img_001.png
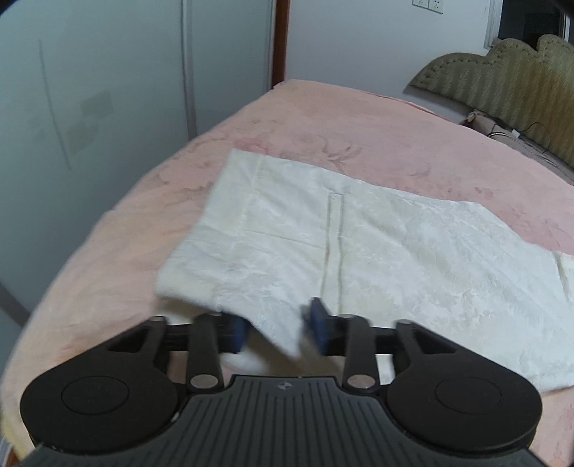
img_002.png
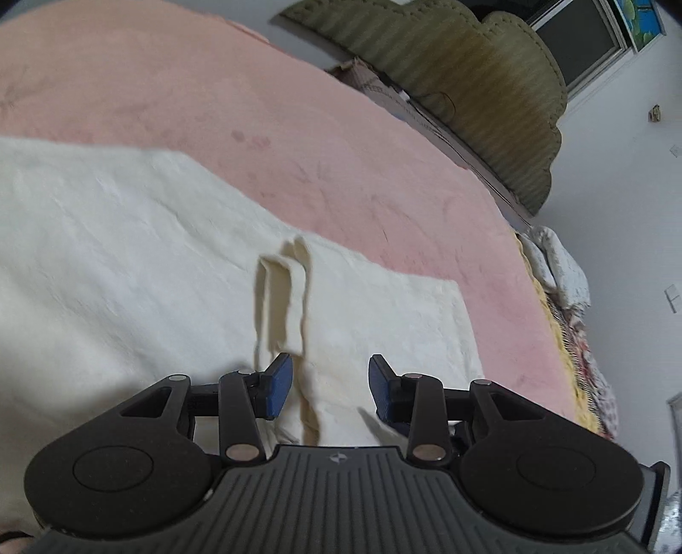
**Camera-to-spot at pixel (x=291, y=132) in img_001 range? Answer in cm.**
Around 41.2 centimetres.

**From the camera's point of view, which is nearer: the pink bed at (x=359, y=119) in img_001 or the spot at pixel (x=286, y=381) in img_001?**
The spot at pixel (x=286, y=381) in img_001.

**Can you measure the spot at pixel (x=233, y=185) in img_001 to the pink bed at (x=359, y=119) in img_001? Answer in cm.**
Around 40.8 centimetres.

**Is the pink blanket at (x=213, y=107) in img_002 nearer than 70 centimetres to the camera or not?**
Yes.

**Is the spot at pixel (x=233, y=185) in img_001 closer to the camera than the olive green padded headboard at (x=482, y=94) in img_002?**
Yes.

